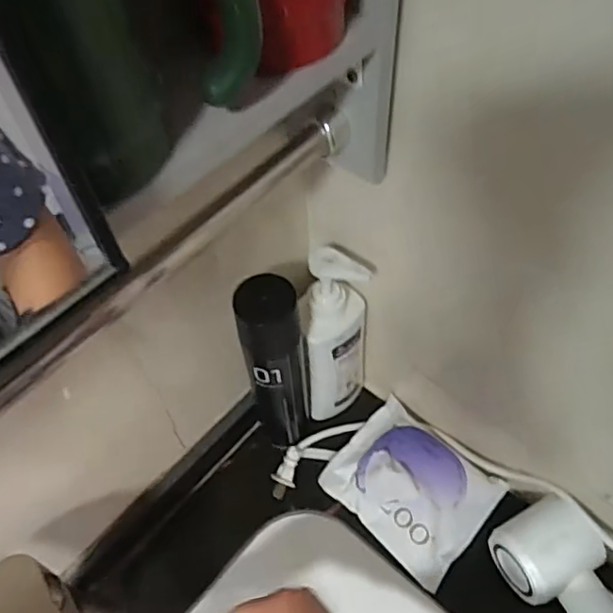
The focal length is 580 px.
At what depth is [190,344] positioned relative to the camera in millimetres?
561

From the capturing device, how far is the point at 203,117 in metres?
0.254

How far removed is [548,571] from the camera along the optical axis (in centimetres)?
48.5

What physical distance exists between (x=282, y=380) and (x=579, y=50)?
322mm

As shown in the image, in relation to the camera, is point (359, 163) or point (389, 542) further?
point (389, 542)

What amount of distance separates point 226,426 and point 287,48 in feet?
1.368

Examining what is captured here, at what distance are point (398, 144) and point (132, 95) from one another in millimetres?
227

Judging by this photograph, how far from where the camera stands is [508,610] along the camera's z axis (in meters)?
0.534

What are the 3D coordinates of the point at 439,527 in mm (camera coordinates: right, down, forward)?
(126, 208, 545)

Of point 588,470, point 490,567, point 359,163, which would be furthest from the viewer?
point 490,567

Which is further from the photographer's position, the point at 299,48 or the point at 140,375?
the point at 140,375

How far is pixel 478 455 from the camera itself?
0.593m

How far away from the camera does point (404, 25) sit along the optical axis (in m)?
0.333

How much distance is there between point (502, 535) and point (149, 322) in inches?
14.70

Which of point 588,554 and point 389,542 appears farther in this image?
point 389,542

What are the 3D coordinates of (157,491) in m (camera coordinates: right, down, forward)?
(-0.144, 0.180, 0.562)

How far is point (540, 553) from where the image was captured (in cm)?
49.0

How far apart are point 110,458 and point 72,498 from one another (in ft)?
0.160

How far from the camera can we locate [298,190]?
49.3 centimetres

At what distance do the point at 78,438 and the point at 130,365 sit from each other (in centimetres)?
8.3

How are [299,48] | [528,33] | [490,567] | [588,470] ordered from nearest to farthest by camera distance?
[299,48] → [528,33] → [588,470] → [490,567]

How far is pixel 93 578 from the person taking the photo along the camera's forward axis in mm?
529

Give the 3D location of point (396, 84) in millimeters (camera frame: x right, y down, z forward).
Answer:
(57, -140, 364)
